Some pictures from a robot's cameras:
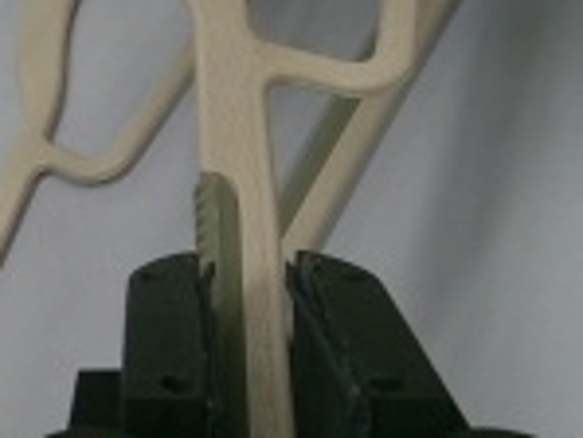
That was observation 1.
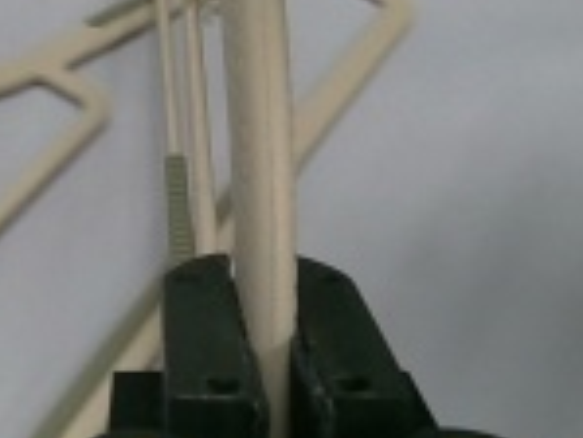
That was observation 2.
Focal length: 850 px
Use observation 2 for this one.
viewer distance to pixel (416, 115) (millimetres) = 305
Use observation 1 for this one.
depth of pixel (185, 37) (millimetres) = 243
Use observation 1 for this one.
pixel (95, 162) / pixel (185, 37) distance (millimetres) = 48
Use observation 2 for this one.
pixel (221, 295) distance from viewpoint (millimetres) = 98
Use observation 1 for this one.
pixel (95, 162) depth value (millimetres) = 220
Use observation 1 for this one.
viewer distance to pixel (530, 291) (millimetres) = 194
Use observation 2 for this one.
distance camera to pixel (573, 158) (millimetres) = 318
